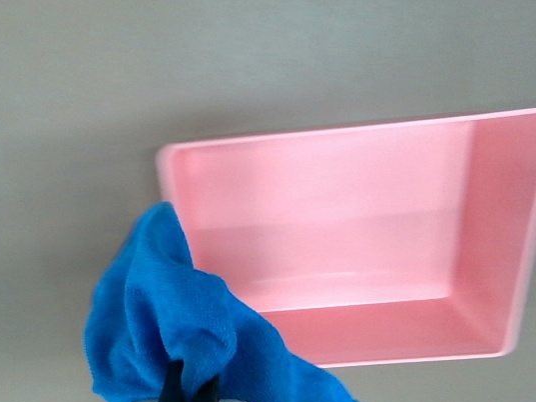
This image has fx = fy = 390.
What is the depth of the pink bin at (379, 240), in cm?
40.8
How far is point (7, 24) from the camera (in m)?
0.377
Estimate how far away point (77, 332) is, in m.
0.512
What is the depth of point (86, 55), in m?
0.385
